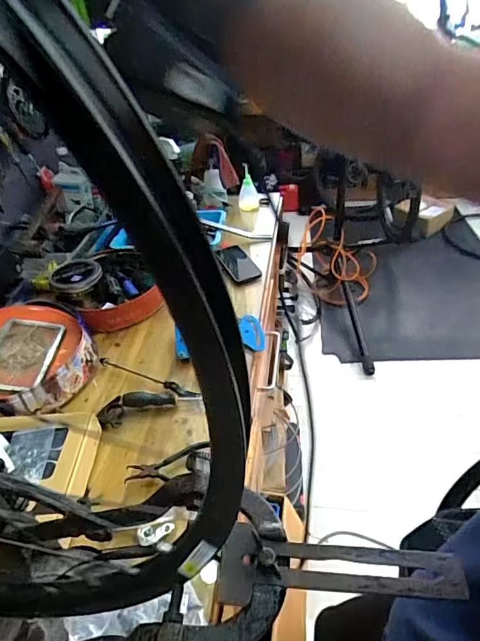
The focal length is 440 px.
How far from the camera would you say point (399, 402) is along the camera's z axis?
1992 millimetres

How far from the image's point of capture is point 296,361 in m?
1.96

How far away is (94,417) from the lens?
81.0 centimetres

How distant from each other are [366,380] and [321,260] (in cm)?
86.9

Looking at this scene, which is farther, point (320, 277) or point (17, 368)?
point (320, 277)

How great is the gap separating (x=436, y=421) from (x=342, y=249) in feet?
3.46

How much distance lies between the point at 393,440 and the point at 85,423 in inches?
60.78

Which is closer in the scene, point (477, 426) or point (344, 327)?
point (477, 426)

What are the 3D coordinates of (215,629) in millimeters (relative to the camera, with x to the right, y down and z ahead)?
(-15, 184, 263)

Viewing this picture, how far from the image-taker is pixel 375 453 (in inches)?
76.19

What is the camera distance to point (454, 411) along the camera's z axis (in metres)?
2.01

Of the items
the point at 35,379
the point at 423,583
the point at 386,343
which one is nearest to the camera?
the point at 423,583

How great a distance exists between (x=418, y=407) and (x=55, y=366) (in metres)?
1.69

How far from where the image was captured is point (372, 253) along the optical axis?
2.66m

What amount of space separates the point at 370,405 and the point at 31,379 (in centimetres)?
150.1

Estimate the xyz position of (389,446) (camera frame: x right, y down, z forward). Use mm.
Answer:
(660, 555, 1952)

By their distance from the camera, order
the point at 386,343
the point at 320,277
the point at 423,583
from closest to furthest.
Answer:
the point at 423,583, the point at 386,343, the point at 320,277

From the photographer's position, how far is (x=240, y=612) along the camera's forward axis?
268mm

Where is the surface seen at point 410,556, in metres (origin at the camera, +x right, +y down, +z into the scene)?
(0.110, 0.152, 0.285)

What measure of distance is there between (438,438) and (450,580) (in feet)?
6.23

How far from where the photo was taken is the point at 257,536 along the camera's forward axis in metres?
0.30

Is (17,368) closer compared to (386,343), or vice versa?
(17,368)

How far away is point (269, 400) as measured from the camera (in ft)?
4.32
